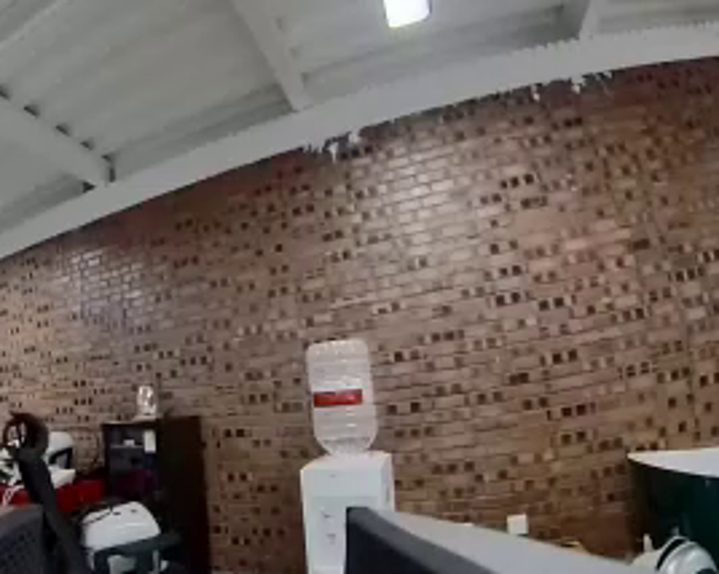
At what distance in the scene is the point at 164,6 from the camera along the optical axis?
1542 mm

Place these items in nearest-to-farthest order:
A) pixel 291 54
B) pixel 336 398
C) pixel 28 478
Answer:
pixel 28 478, pixel 336 398, pixel 291 54

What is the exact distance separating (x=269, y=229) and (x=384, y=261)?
2.124ft

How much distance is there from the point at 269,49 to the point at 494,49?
139.8cm

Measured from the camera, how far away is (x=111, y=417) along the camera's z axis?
209.9 cm

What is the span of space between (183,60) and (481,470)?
8.337ft

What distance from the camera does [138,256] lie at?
2.29m

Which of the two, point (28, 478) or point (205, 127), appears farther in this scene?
point (205, 127)

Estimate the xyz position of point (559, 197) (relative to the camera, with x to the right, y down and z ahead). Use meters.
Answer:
(1.004, -0.433, 2.089)

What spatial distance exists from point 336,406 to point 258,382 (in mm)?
714

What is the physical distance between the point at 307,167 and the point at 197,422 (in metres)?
1.55

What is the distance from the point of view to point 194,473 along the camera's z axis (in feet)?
6.15

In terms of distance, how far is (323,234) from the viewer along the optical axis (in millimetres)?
2179

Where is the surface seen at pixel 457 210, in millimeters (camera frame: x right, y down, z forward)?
(493, -374, 2128)

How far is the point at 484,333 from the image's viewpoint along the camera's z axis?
6.586 ft

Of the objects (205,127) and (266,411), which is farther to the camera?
(205,127)

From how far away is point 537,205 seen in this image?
6.861 ft

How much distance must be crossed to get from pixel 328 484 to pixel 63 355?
2.07m

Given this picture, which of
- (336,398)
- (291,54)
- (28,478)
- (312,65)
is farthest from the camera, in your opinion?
(312,65)

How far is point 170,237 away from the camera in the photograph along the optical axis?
228.4 cm

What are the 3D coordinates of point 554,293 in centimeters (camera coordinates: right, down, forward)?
(92.3, 2.6, 201.0)

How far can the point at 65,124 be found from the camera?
1982 mm

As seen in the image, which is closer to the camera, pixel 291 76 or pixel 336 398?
pixel 336 398
